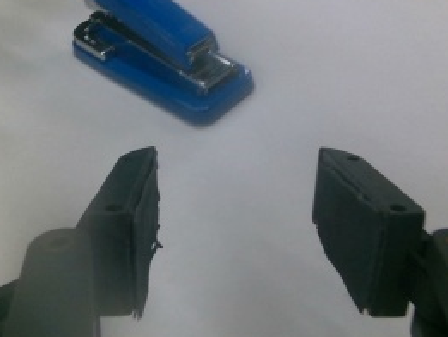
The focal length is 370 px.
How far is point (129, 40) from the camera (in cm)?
22.9
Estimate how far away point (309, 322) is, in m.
0.135
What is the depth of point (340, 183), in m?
0.083
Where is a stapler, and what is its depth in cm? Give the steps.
Location: (158, 38)
Endpoints: (124, 85), (174, 3)
Size in pixels = √((174 − 124)² + (85 − 3)²) = 96 px
Actual size ≈ 5.7 cm
Depth = focal length × actual size / size in pixels = 370 × 5.7 / 96 = 22.0 cm
